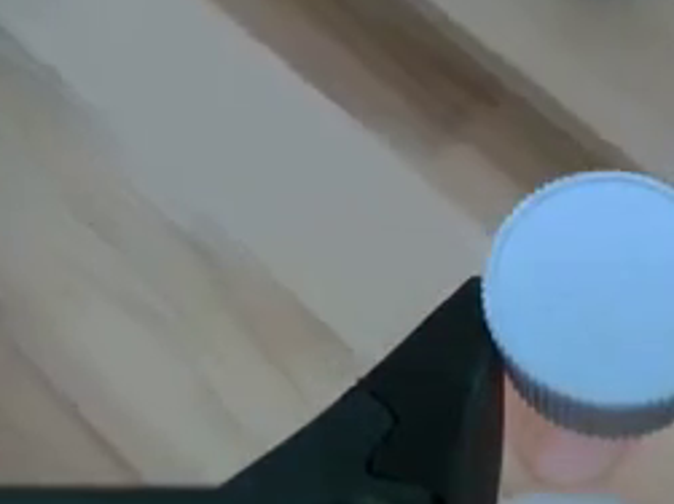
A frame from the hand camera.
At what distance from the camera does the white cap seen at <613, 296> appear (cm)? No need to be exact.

9cm

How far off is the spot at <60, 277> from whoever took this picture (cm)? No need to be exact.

24cm

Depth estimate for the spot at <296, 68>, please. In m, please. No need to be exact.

0.24m

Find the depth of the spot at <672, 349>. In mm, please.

84mm

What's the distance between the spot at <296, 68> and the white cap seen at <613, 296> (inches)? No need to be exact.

7in

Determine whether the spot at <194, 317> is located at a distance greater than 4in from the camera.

yes

